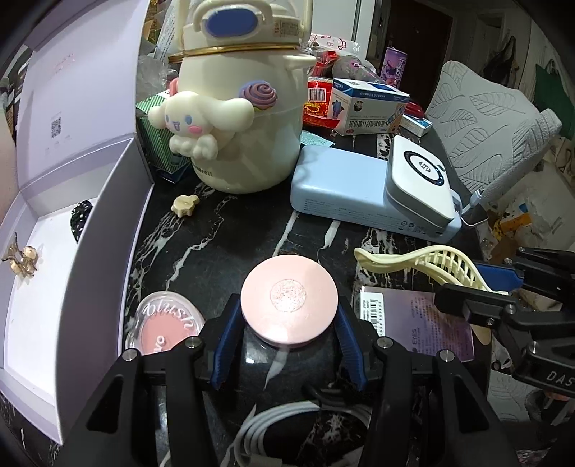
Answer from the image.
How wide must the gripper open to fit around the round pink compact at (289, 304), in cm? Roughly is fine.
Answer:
5
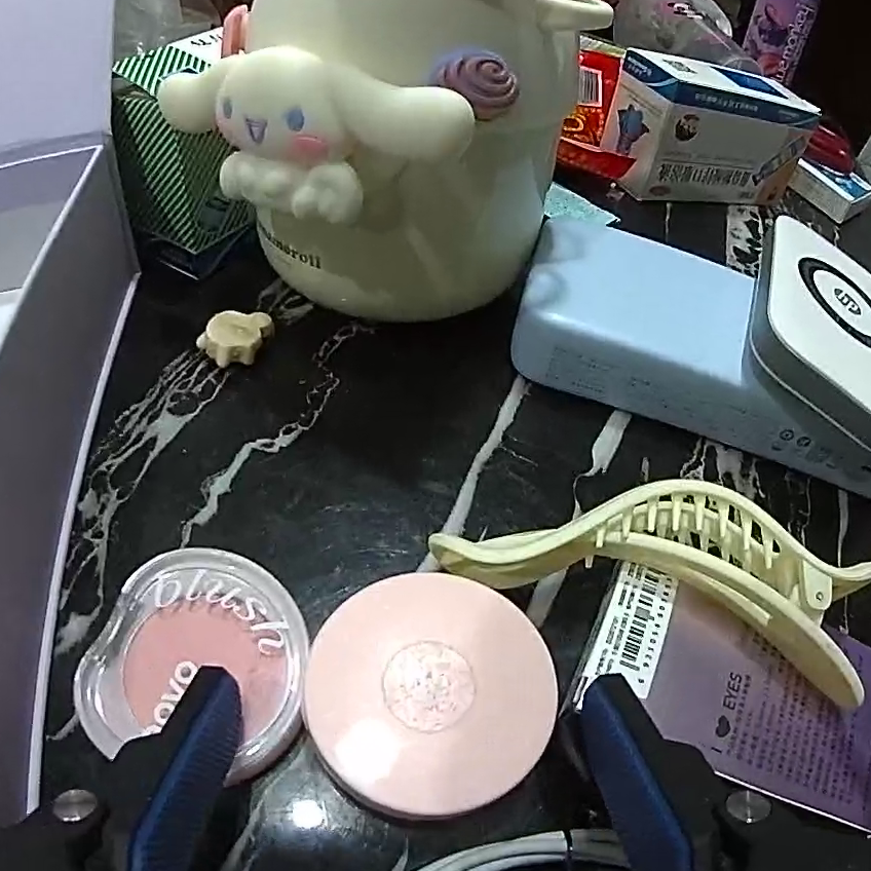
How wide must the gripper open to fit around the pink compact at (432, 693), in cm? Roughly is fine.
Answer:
5
